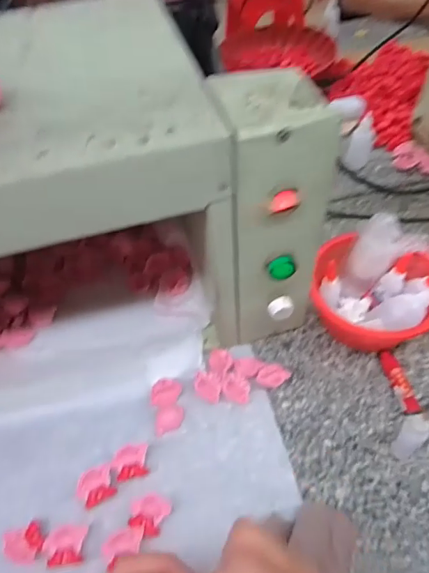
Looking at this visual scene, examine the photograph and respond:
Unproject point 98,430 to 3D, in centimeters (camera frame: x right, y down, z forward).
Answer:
(-12.8, 15.8, 48.6)

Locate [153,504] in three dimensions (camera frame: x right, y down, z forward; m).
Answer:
(-0.057, 0.203, 0.410)

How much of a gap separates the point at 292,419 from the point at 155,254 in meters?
0.258

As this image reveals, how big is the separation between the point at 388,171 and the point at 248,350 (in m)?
0.407

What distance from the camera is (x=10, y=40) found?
0.411 m

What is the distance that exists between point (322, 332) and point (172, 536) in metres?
0.280

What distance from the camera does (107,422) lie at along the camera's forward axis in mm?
491

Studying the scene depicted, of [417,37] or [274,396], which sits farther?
[417,37]

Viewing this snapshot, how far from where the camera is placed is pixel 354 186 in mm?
700

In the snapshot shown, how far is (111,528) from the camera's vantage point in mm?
411

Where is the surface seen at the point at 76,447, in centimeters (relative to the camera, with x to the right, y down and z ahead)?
(-14.9, 17.3, 47.4)

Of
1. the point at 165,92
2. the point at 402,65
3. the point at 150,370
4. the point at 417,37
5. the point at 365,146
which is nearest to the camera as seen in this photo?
the point at 165,92

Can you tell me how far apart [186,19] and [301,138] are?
24.25 inches

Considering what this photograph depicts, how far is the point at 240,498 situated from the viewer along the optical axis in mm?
427

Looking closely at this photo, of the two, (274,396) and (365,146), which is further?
(365,146)

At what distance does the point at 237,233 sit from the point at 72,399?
279mm

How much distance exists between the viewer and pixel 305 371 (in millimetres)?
510

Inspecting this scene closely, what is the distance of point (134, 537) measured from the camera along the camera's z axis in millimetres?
400

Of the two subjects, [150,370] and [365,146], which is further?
[365,146]

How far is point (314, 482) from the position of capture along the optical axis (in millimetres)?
435

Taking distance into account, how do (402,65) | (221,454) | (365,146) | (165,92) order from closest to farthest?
(165,92), (221,454), (365,146), (402,65)

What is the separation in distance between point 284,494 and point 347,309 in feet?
0.692

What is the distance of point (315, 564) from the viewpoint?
1.246ft
